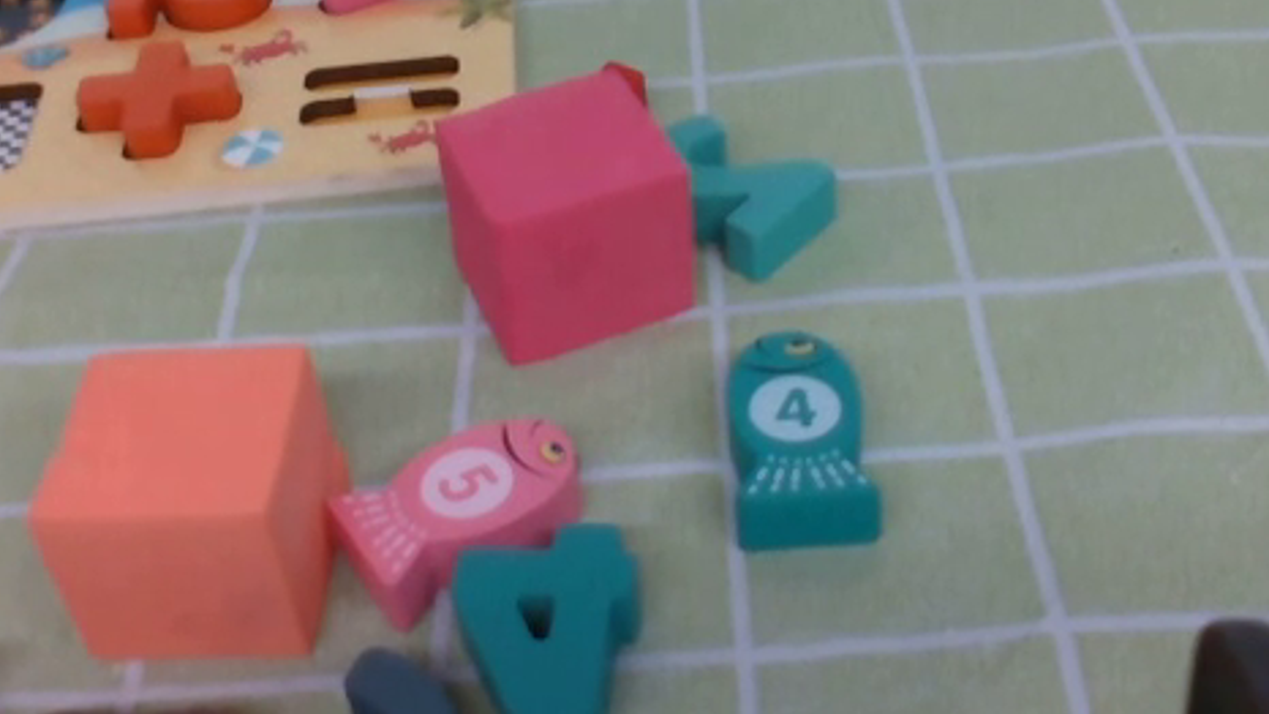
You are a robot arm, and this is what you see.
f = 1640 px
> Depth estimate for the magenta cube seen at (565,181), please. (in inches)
11.7
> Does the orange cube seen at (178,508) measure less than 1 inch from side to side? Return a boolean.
false
